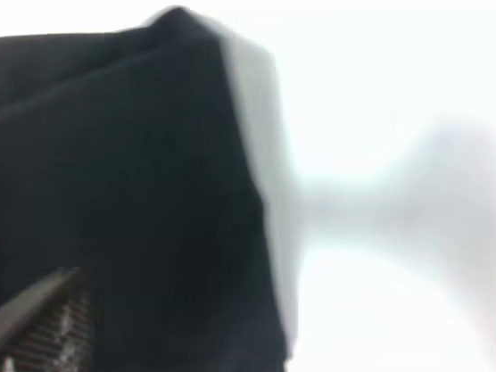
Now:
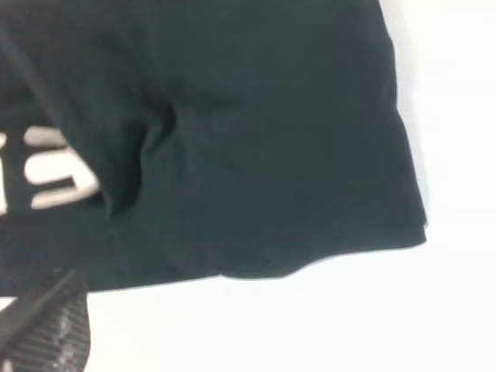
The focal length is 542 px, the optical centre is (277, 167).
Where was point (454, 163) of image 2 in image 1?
[300, 287]
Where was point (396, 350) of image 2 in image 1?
out of view
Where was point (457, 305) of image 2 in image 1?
out of view
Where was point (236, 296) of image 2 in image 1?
out of view
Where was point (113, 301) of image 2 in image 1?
out of view
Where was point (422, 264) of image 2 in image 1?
out of view
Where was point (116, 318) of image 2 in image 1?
out of view
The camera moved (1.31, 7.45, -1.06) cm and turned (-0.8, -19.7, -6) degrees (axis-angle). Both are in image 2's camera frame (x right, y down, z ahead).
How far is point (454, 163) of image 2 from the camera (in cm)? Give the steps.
In image 1: (300, 287)
Lens distortion: small
Without the rotation = (300, 287) rotated by (0.8, 19.7, 6) degrees = (483, 300)
Disparity in y = 300 - 163 = 137 px
Pixels from centre = 300 - 167 = 133 px
Depth = (focal length * move down - pixels from centre * move ahead) / disparity = (542 * 7.45 - 133 * (-1.06)) / 137 = (4037.9 - (-140.98)) / 137 = 4178.88 / 137 = 30.5 cm
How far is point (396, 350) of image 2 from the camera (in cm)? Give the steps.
In image 1: out of view, so can't triangulate
Depth by eye ≈ 32.7 cm
